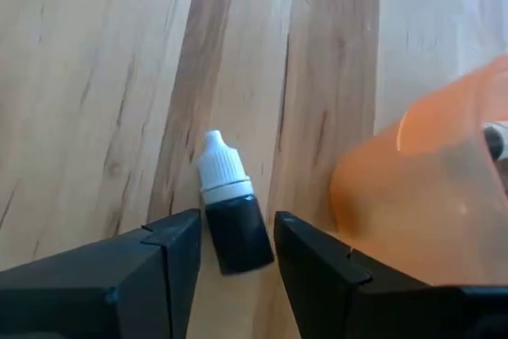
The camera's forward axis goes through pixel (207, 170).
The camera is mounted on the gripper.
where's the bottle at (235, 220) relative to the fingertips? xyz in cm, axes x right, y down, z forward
(-0.3, -0.2, -1.2)
